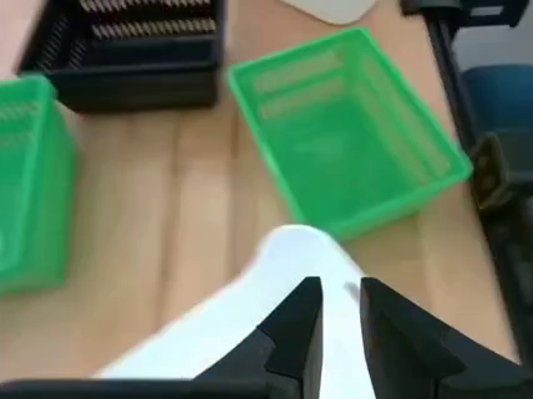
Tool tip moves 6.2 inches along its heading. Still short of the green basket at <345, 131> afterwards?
yes
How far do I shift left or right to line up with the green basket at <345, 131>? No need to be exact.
1 inch right to line up with the green basket at <345, 131>.
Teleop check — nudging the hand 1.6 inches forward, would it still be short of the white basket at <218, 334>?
yes
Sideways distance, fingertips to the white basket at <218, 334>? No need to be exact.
Maybe 2 inches left.
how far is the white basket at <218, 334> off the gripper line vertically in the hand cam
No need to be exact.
Moving 3 inches down aligns it.
